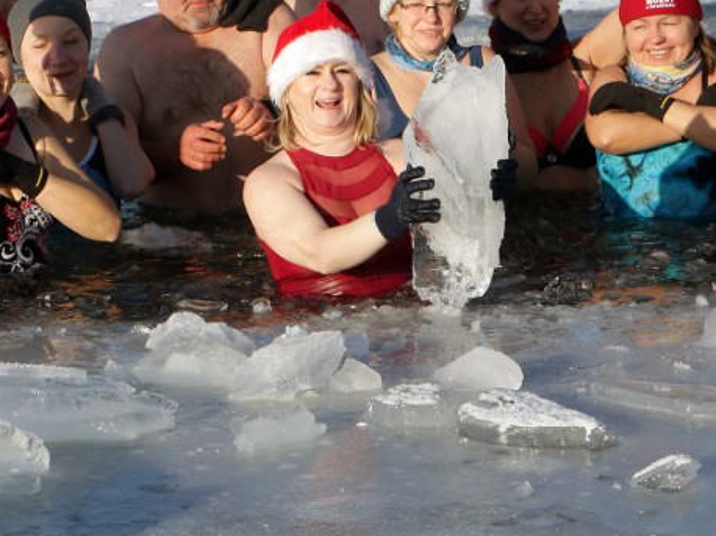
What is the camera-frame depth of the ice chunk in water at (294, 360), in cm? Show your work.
Edges: (228, 395), (346, 349)
Physical size across the line of sight ≈ 33.8 cm
Size in pixels = sqrt((346 - 228)^2 + (395 - 349)^2) = 127 px
Focal length ≈ 3310 px
Distance from the camera = focal length * physical size / size in pixels = 3310 * 33.8 / 127 = 880.9 cm
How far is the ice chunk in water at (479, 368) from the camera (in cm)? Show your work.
Edges: (433, 373), (523, 373)
Physical size across the line of sight ≈ 23.7 cm
Size in pixels = 523 - 433 = 90 px
Distance from the camera = focal length * physical size / size in pixels = 3310 * 23.7 / 90 = 871.6 cm
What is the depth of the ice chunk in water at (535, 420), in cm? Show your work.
Edges: (457, 423), (612, 435)
Physical size across the line of sight ≈ 37.0 cm
Size in pixels = sqrt((612 - 457)^2 + (435 - 423)^2) = 155 px
Distance from the camera = focal length * physical size / size in pixels = 3310 * 37.0 / 155 = 790.1 cm
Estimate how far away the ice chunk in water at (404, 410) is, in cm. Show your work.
Edges: (365, 415), (454, 412)
Physical size across the line of sight ≈ 22.1 cm
Size in pixels = sqrt((454 - 365)^2 + (415 - 412)^2) = 89 px
Distance from the camera = focal length * physical size / size in pixels = 3310 * 22.1 / 89 = 821.9 cm
